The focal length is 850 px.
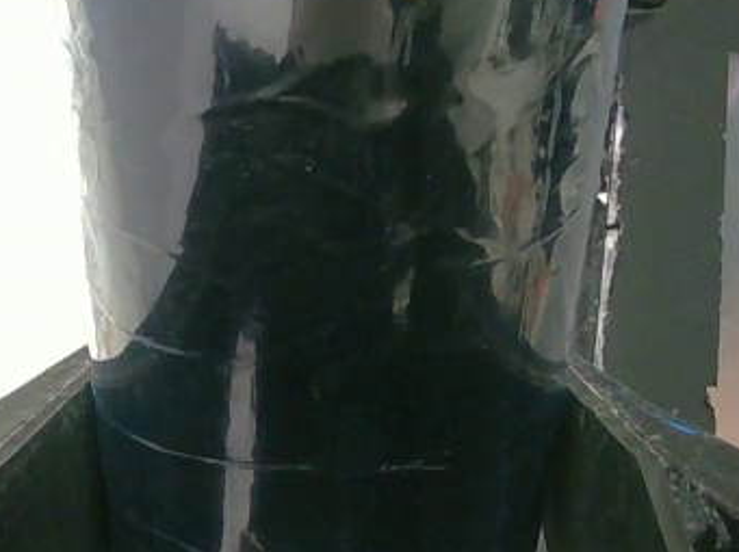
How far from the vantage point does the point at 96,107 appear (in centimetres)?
8.8

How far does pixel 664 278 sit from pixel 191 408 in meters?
0.339

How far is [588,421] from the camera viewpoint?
0.112 m

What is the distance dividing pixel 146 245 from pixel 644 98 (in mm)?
383

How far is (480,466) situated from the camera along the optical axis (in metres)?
0.103

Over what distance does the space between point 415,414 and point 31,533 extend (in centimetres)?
4.7

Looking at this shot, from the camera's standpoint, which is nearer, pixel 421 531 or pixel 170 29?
pixel 170 29

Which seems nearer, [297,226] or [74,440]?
[297,226]

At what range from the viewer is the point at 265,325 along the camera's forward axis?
88 mm

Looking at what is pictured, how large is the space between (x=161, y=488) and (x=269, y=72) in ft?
0.177

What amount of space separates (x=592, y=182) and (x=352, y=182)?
3.5 centimetres

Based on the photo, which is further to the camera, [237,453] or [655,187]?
[655,187]

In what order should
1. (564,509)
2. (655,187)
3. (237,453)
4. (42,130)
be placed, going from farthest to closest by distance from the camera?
(655,187)
(42,130)
(564,509)
(237,453)

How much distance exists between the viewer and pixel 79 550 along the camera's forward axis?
0.382ft

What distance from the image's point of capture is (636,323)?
0.387m

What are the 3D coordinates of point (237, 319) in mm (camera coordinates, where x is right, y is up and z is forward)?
(-14, -4, 88)

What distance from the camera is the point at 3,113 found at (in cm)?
38.1

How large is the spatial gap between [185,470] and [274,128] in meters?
0.044

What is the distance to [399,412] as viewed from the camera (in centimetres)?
9.4

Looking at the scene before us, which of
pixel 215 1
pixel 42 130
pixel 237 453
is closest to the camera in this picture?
pixel 215 1

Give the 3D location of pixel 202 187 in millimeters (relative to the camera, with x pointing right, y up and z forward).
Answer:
(-16, 9, 83)

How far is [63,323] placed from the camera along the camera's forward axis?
35.5 cm

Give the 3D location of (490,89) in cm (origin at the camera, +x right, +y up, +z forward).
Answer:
(1.2, 1.8, 8.1)
